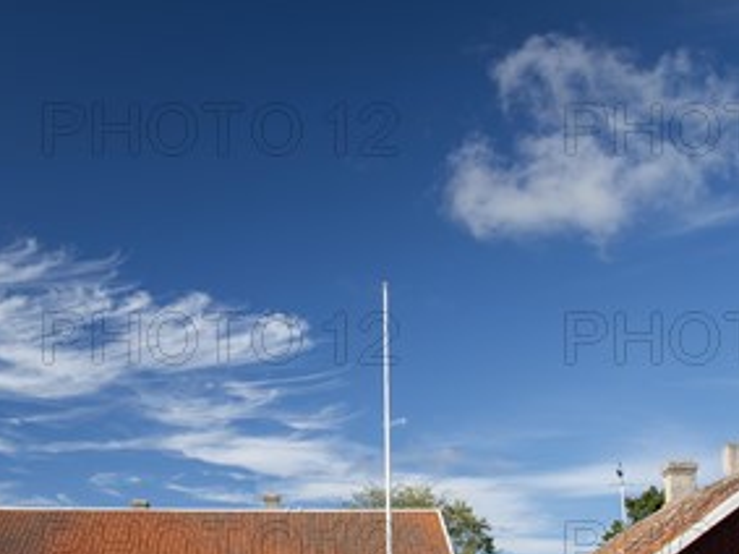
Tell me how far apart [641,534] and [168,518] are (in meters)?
21.6

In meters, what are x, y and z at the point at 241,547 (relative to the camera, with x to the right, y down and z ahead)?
(-4.60, 9.71, 42.34)

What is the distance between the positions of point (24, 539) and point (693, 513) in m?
25.6

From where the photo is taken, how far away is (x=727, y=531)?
24124 mm

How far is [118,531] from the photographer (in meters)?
43.4

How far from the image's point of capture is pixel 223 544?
4255 cm

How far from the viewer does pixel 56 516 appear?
1750 inches

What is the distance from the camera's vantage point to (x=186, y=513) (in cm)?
4549

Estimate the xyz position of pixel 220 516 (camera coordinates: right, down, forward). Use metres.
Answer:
(-5.71, 9.17, 45.22)

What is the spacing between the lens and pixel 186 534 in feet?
142

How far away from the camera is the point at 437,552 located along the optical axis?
1659 inches

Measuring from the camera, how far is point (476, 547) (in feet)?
229

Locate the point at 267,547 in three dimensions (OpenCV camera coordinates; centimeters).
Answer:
(-366, 971, 4240)

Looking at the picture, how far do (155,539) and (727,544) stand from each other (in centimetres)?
2438

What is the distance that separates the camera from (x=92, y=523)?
43901 mm
